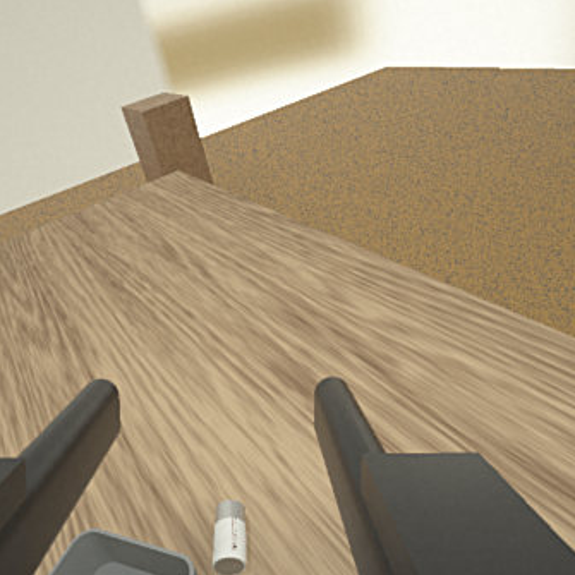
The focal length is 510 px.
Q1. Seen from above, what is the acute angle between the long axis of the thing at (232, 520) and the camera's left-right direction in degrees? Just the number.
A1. 85

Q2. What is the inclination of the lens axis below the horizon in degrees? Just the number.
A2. 32

